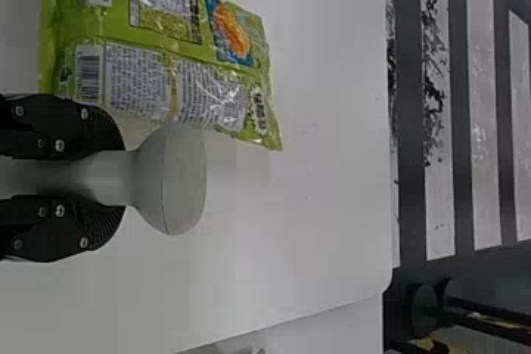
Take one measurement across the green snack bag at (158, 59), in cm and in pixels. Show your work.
Actual span ≈ 21.5 cm
Edges: (42, 38), (269, 79)
Apparent span = sqrt((269 - 42)^2 + (79 - 38)^2) = 231 px
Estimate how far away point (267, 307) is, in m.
0.392
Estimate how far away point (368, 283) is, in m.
0.500
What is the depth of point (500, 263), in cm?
274.3
